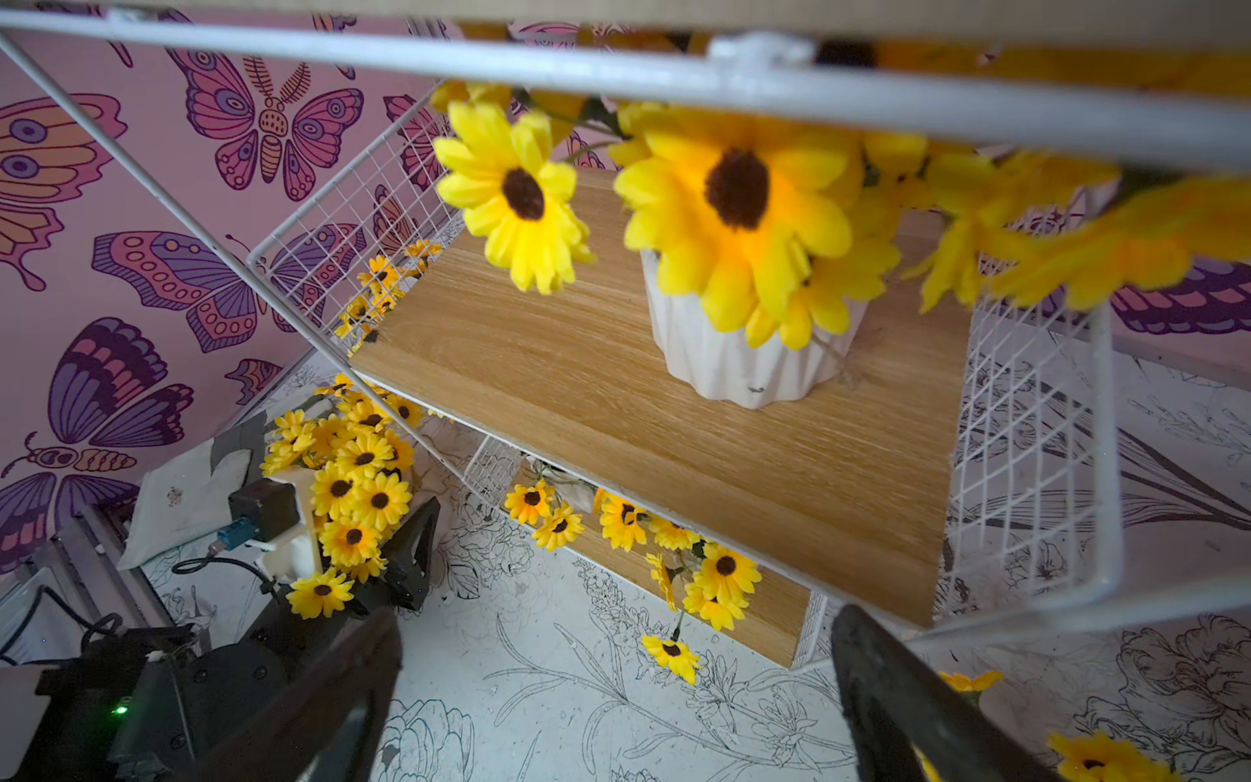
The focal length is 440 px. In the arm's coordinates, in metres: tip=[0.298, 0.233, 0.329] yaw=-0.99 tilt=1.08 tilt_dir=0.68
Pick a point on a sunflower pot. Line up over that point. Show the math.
Sunflower pot: at (749, 376)
Where the gripper would land: (691, 692)
Gap right in the picture ≈ 0.044 m
Gap up in the picture ≈ 0.089 m
Picture right, in the arm's axes = (cos(yaw), sin(yaw)) = (cos(-0.99), sin(-0.99)) = (0.549, -0.836)
Picture up, in the arm's axes = (-sin(yaw), cos(yaw)) = (0.836, 0.549)
Move = gap right × picture right + gap up × picture up = 0.044 × (0.549, -0.836) + 0.089 × (0.836, 0.549) = (0.099, 0.012) m
New position = tip + move = (0.298, 0.233) + (0.099, 0.012) = (0.397, 0.245) m
Length of the move = √(0.099² + 0.012²) = 0.100 m
Lined up already (within 0.02 m)? 0.100 ≥ 0.02, so no
